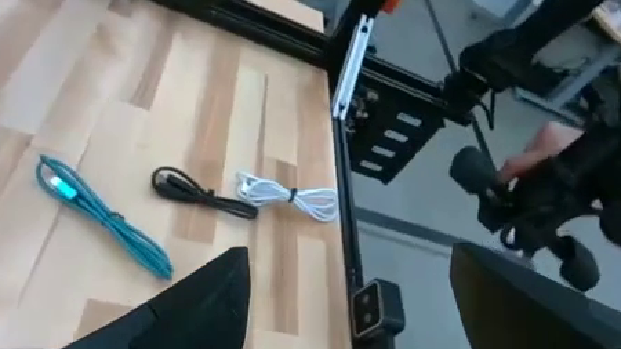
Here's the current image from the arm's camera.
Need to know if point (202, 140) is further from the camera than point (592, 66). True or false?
False
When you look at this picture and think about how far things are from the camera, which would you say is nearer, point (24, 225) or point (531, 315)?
Point (531, 315)
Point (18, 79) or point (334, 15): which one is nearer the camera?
Point (18, 79)
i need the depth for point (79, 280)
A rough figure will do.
Around 344 millimetres
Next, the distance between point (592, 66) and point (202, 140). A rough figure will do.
Around 3553 millimetres
